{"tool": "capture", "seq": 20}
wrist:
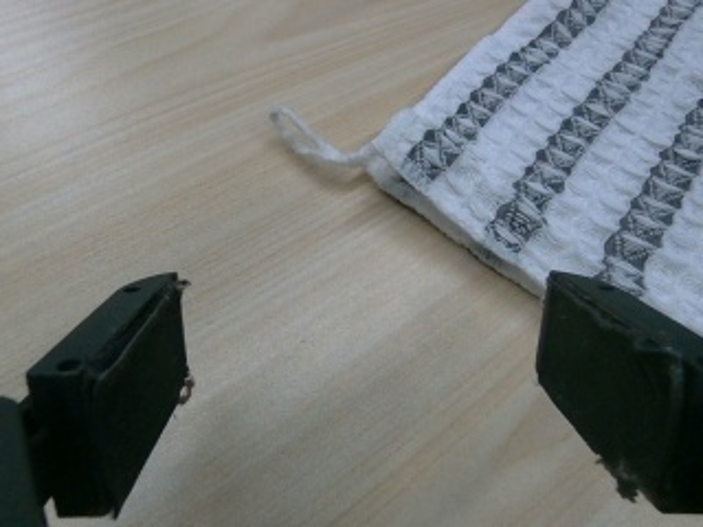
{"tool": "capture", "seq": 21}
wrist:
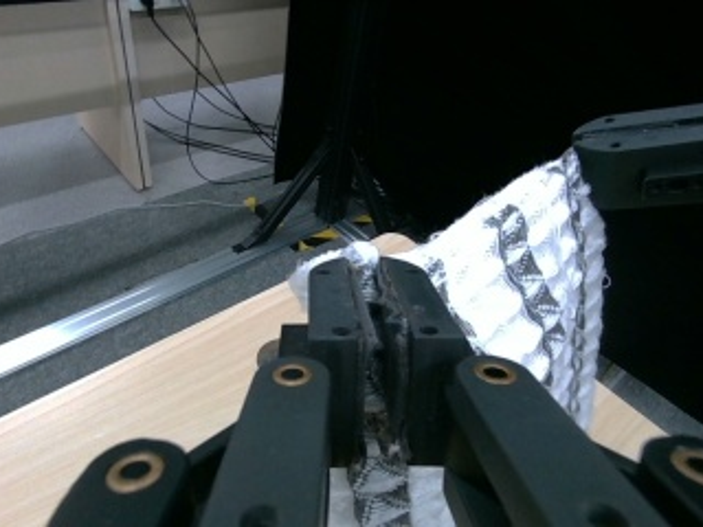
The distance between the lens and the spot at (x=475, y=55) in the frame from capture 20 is 196 mm.
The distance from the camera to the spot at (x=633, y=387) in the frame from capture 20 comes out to 72 mm.
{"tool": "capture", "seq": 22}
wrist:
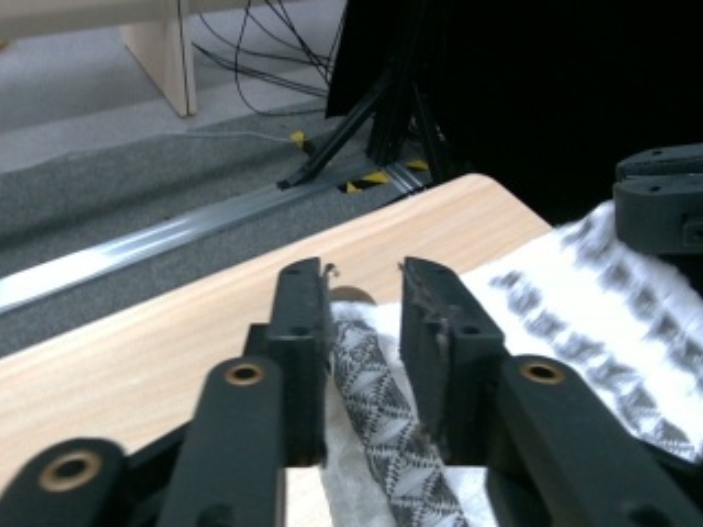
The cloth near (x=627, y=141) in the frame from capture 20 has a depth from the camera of 180 mm.
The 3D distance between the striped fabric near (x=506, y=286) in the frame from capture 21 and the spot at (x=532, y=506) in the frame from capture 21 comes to 73 mm.
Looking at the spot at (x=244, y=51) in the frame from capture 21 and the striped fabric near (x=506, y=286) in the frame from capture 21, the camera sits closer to the striped fabric near (x=506, y=286) in the frame from capture 21.
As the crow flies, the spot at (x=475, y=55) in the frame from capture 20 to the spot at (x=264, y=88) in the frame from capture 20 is 87 mm.
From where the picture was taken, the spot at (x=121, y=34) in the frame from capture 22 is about 1761 mm away.
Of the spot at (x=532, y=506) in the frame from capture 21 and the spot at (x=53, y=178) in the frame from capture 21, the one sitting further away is the spot at (x=53, y=178) in the frame from capture 21.
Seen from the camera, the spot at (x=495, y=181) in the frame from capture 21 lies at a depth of 1147 mm.
